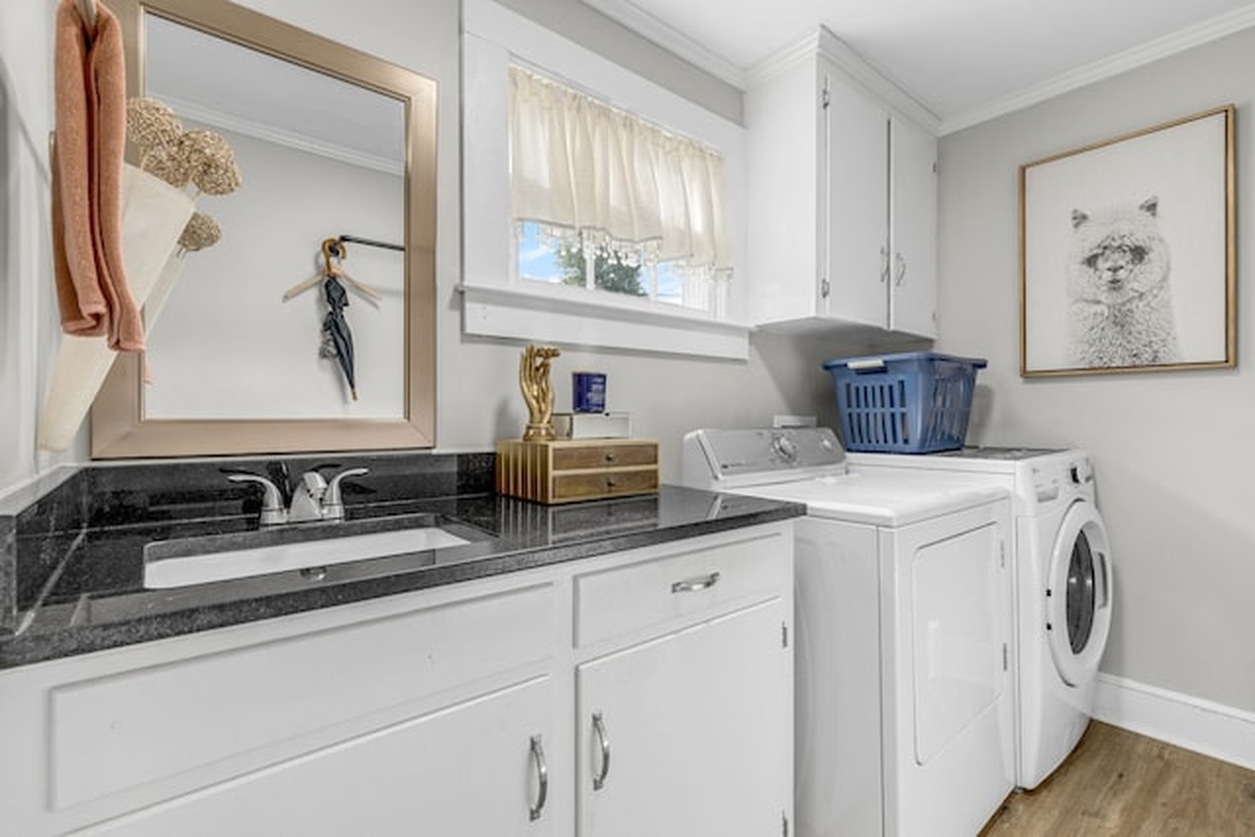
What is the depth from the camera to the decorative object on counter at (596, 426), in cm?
166.6
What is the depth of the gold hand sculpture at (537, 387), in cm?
163.3
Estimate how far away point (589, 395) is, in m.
1.718
